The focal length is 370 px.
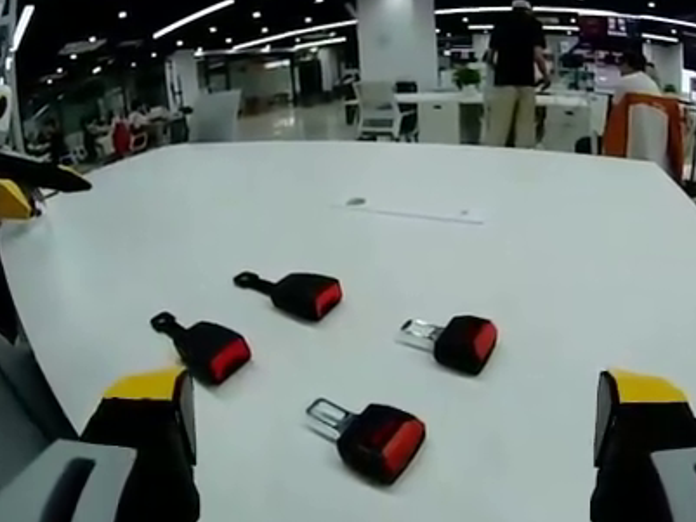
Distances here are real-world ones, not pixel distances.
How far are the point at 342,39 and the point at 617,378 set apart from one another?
674.0 centimetres

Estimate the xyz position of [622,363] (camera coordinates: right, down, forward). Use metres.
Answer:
(0.248, 0.105, 0.261)

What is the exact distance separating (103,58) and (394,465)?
7763 millimetres

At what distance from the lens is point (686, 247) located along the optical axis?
39.5 centimetres

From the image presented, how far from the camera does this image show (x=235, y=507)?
0.20m

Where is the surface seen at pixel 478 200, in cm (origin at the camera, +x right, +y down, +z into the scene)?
(25.3, -11.6, 67.7)

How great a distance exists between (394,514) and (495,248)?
39.6 cm

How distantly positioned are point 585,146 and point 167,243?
9.993 ft

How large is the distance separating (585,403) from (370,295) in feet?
0.87

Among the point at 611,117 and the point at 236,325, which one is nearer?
the point at 236,325

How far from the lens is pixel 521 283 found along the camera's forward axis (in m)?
0.41

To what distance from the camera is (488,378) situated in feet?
0.95

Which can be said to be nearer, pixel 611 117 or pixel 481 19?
pixel 611 117

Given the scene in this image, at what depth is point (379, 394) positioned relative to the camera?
294 millimetres

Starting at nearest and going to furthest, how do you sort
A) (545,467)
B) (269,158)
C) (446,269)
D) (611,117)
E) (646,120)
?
1. (545,467)
2. (446,269)
3. (269,158)
4. (646,120)
5. (611,117)

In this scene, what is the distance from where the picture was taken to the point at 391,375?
31.2 centimetres

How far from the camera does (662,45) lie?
350.2 cm

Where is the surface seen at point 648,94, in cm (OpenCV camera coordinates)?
(199.9, -105.5, 164.5)

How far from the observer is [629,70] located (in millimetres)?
2023

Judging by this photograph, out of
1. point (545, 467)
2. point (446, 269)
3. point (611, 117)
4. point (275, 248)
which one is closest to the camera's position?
point (545, 467)

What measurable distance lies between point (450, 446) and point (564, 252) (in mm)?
351

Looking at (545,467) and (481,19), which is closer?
(545,467)

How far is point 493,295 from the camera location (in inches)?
15.60
